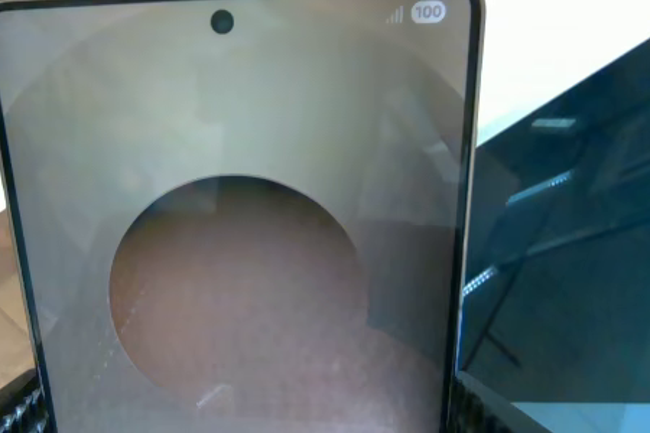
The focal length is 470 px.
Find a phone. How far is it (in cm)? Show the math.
Pixel: (233, 123)
Opposite edges: (15, 238), (465, 233)
Size in the image = √((465 − 15)² + (238 − 233)²) = 450 px
True size ≈ 8.0 cm
Depth = focal length × true size / size in the image = 470 × 8.0 / 450 = 8.4 cm
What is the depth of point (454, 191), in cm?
7.9
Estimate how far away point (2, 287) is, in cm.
90.7
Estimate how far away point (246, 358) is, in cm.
9.0
